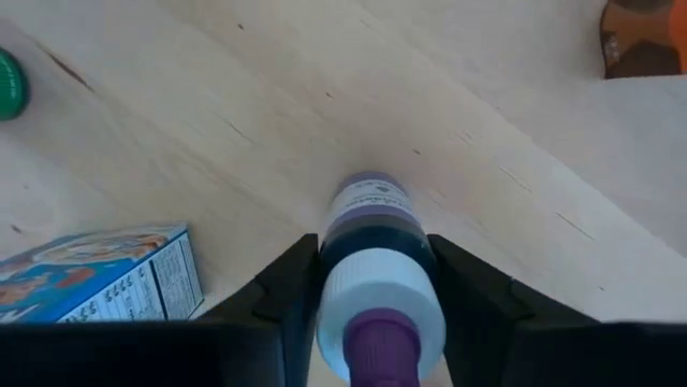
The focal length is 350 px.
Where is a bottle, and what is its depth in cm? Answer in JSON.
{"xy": [380, 317], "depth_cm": 7.0}
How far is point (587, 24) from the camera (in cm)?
14.0
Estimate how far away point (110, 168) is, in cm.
16.9
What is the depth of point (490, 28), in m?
0.143
